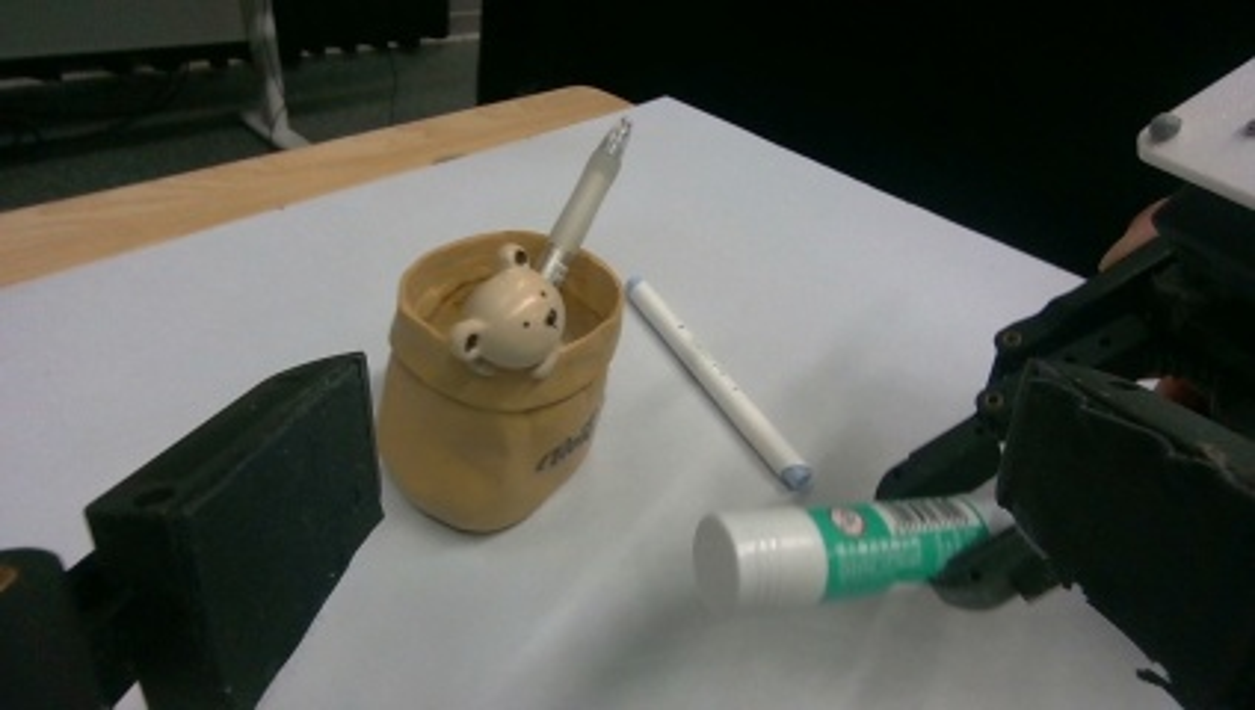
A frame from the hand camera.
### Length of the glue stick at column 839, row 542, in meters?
Looks like 0.080 meters.

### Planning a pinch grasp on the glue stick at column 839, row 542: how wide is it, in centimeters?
I'd put it at 2.3 centimeters.

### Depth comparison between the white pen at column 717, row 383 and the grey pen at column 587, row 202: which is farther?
The white pen is the farther one.

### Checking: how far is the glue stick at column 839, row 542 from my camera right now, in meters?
It's roughly 0.164 meters from the lens.

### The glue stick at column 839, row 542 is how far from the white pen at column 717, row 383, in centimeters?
Roughly 14.1 centimeters in a straight line.

